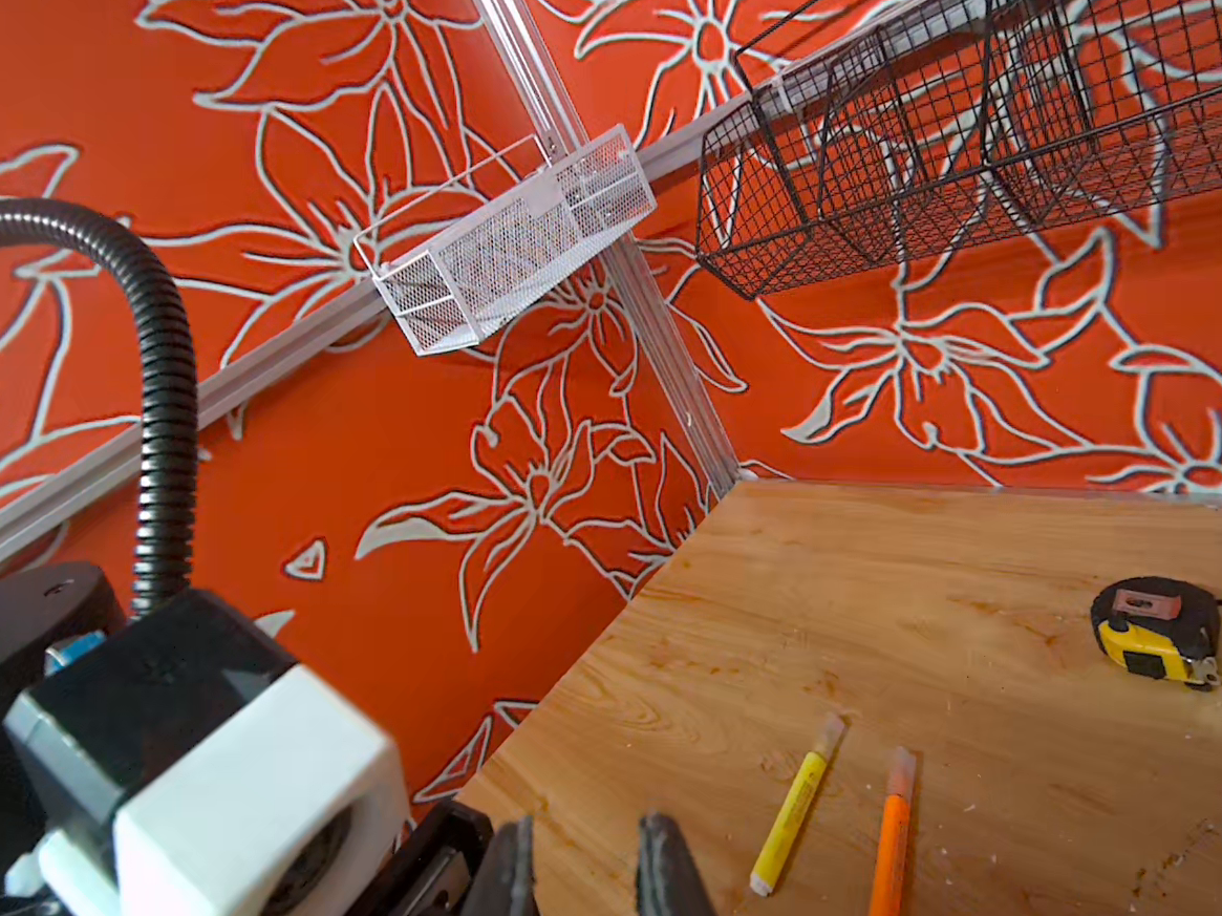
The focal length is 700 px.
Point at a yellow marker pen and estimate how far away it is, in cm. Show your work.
Location: (789, 821)
Endpoints: (757, 893), (838, 714)
Apparent span = √((838 - 757)² + (893 - 714)²) = 196 px
True span ≈ 13.7 cm
Depth = focal length · true span / apparent span = 700 · 13.7 / 196 = 48.9 cm
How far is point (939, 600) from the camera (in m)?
0.589
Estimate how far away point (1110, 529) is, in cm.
55.9
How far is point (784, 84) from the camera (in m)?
0.576
